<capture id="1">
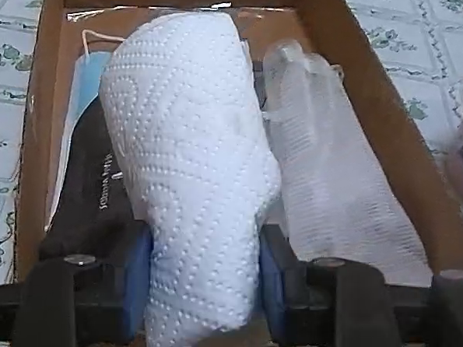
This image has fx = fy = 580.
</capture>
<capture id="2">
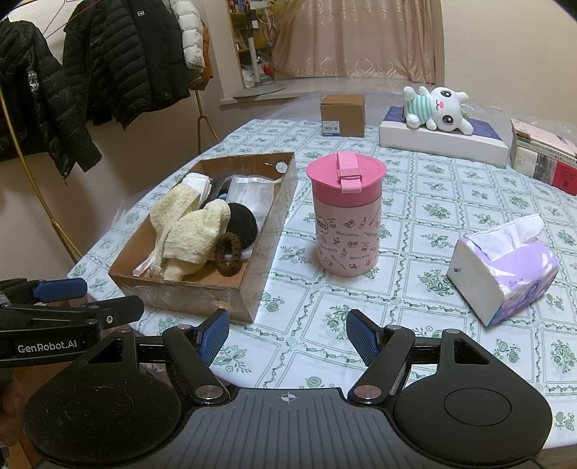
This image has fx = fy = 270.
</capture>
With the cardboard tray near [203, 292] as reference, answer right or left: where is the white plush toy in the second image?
right

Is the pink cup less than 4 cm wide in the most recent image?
no

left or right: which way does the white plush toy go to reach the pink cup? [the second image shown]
left

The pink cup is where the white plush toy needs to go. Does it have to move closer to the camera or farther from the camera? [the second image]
closer

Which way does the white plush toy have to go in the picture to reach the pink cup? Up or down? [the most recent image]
down

